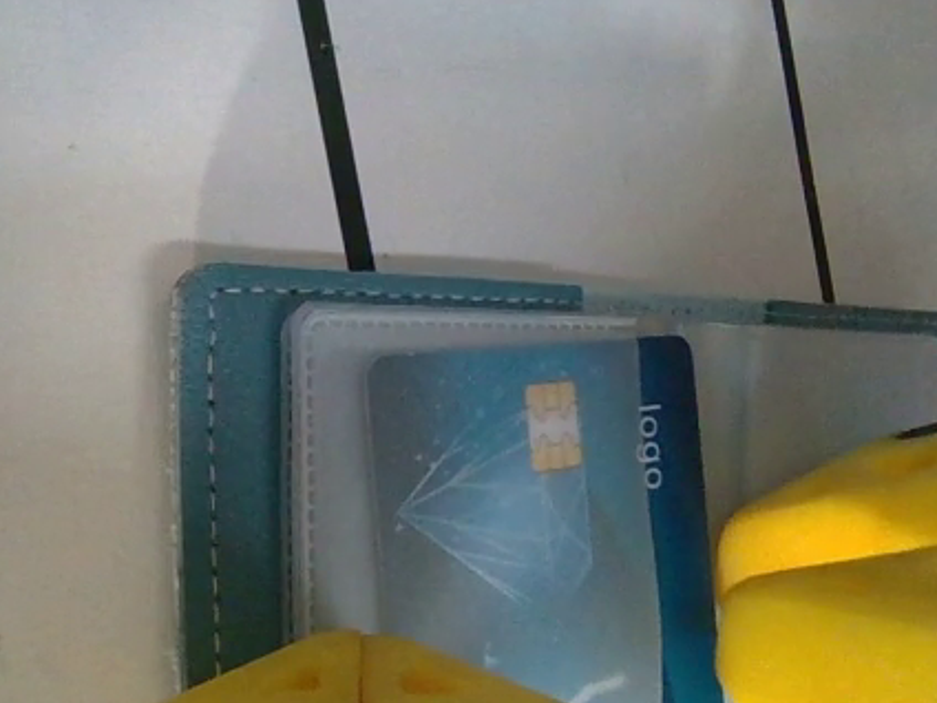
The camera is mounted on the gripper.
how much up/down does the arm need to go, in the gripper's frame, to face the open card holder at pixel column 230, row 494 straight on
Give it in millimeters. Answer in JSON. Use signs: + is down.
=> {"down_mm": -19}
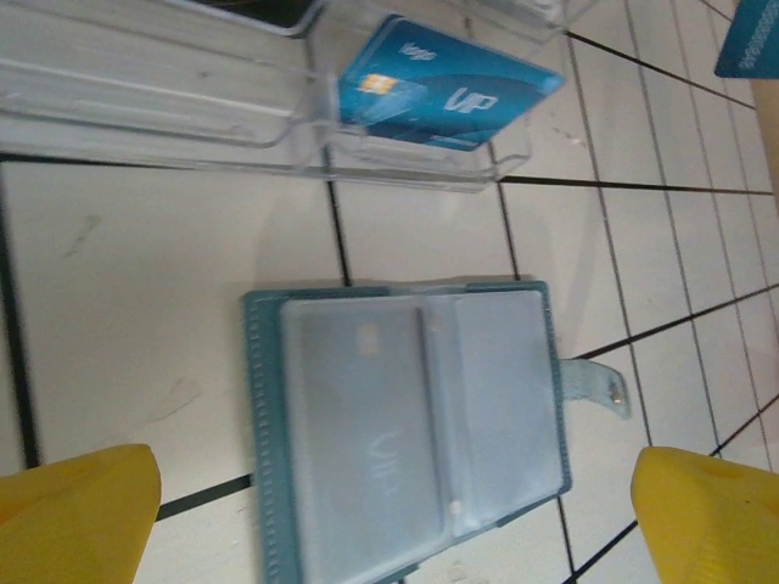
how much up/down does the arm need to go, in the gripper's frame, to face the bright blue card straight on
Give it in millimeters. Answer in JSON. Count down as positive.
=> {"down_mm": -61}
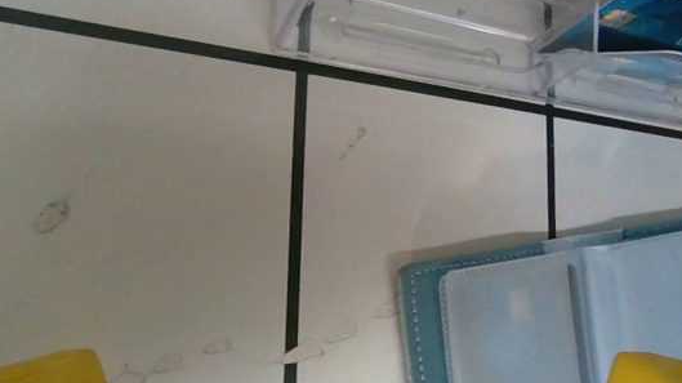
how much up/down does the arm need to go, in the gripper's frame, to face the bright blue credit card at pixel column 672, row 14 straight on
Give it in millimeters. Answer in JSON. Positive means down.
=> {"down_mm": -50}
